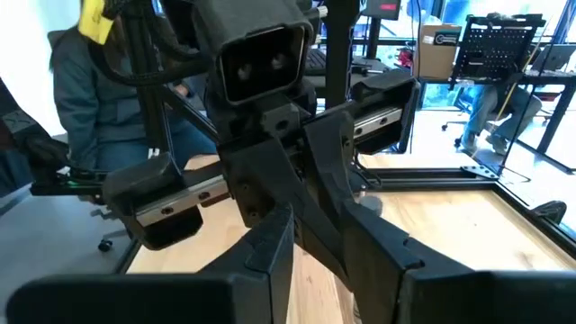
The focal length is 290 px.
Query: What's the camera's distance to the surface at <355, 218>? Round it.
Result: 9 cm
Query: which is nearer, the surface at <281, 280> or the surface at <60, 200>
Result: the surface at <281, 280>
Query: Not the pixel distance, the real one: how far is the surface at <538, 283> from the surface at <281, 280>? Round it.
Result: 5 cm
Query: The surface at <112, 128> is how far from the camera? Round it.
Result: 110 cm
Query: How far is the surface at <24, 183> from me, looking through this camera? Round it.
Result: 211 cm
